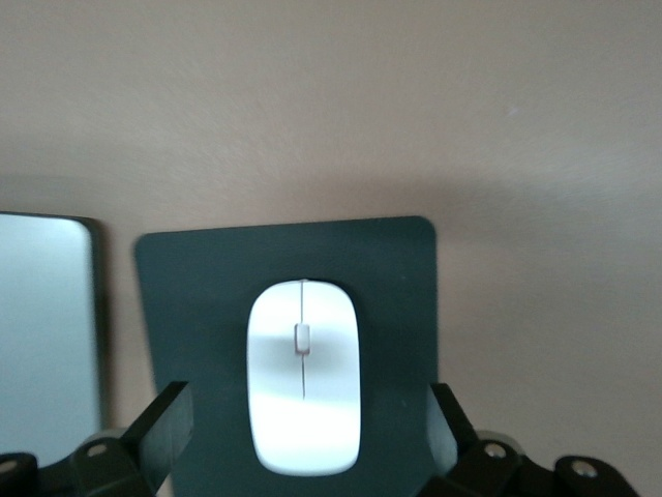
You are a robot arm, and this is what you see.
Say the depth of the mouse seen at <302, 342>. Tell me briefly.
=> Roughly 0.192 meters from the viewpoint.
From this photo, how wide is the mouse seen at <302, 342>? Tell me briefly.
=> About 0.055 meters, judging by the image.
Camera distance of the phone seen at <52, 289>? Tell me briefly.
=> Maybe 0.200 meters.
